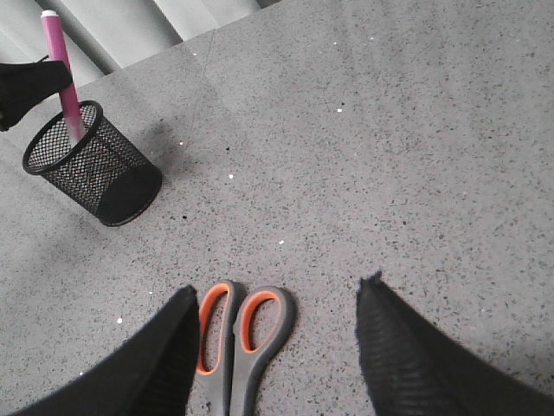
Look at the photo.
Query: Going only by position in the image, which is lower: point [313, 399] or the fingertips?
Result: point [313, 399]
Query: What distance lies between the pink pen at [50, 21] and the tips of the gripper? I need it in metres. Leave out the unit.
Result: 0.349
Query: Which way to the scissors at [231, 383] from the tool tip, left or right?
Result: left
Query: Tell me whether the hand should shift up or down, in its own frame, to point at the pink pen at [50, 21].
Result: up
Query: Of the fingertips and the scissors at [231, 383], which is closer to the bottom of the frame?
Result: the scissors at [231, 383]
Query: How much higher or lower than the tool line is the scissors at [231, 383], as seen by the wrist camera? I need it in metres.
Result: down: 0.138
